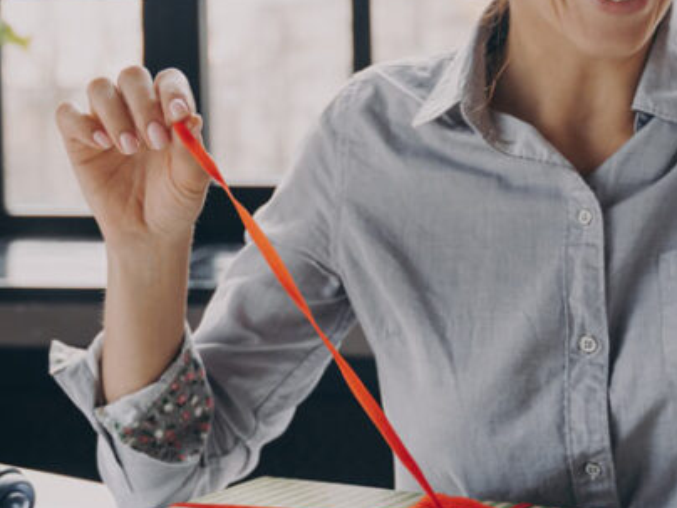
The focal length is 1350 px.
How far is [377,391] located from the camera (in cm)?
221

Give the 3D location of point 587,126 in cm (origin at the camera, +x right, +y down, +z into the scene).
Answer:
(22, -11, 122)

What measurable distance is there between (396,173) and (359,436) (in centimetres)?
110

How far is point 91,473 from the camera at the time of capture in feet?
8.03

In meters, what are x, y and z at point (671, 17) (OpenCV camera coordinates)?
(0.30, -0.21, 1.22)

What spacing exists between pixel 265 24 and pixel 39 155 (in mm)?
576

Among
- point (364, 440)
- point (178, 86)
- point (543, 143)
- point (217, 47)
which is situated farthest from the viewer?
point (217, 47)

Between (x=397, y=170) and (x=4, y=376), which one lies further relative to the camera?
(x=4, y=376)

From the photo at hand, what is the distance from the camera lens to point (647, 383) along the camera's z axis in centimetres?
112

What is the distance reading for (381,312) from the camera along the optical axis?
1.24m

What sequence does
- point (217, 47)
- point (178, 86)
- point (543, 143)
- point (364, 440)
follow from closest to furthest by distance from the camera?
point (178, 86) < point (543, 143) < point (364, 440) < point (217, 47)

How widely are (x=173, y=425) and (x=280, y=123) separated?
165 centimetres

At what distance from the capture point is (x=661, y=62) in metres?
1.17

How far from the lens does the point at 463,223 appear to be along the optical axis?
118cm

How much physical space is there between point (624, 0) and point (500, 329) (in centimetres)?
29

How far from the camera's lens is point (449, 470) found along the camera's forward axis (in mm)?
1187

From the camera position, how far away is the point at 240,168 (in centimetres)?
274

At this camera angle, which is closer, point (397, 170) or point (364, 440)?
point (397, 170)

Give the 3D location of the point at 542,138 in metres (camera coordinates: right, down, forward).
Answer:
(0.17, -0.10, 1.17)

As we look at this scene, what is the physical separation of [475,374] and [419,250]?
0.12 meters

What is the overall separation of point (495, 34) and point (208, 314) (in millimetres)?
377

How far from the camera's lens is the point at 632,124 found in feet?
3.95

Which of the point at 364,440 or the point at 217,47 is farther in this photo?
the point at 217,47
